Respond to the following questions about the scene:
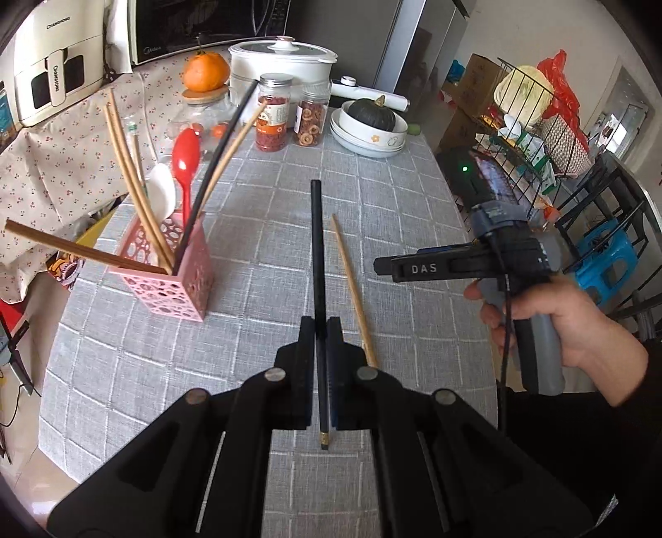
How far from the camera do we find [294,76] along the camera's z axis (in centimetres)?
38.6

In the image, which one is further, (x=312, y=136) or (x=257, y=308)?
(x=312, y=136)

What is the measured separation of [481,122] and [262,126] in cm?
52.4

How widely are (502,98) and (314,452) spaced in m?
0.757

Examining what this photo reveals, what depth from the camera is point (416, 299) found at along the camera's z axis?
1.077 feet

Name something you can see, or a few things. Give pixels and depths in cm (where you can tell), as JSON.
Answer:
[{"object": "white appliance", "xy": [54, 79]}, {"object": "black chopstick", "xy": [317, 248]}, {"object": "pink holder", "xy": [182, 286], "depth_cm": 18.8}]

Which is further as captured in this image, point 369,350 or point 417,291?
point 417,291

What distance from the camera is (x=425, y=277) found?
18.1 cm

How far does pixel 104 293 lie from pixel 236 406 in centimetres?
31.0

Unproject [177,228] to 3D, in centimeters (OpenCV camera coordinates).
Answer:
(-14.3, -3.2, 22.6)

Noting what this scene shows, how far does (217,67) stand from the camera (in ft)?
0.956

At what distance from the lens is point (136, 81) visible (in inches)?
13.38

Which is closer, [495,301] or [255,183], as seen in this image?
[495,301]

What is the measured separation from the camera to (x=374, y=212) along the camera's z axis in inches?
16.02

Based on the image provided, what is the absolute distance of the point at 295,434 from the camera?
21.1 centimetres

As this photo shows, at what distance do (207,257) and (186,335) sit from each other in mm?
91

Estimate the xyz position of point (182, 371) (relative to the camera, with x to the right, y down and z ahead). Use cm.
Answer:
(-14.4, 11.7, 22.1)

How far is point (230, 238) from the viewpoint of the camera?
32.5cm
